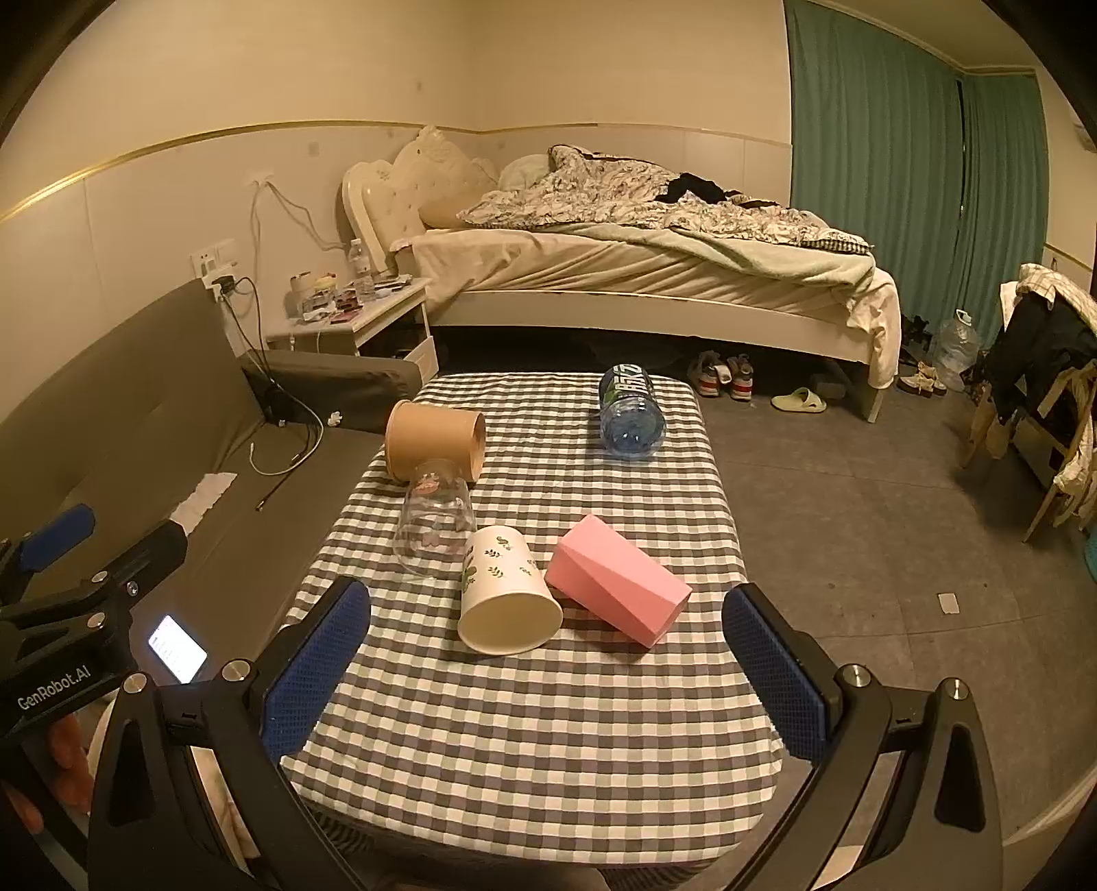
Operator: After applying np.flipud to the image, which would appear lower, the pink faceted cup at x=621, y=590 or the brown paper cup at x=434, y=439?
Robot: the brown paper cup
Operator: Which of the brown paper cup at x=434, y=439 or the pink faceted cup at x=621, y=590 does not have the other one to its left, from the camera's view?
Robot: the brown paper cup
Operator: In this photo, which way should my eyes move to go from the pink faceted cup at x=621, y=590 to the brown paper cup at x=434, y=439, right or left?
Robot: left
Operator: If the image is covered over from the bottom upward, is the pink faceted cup at x=621, y=590 hidden before the brown paper cup at x=434, y=439?
Robot: yes
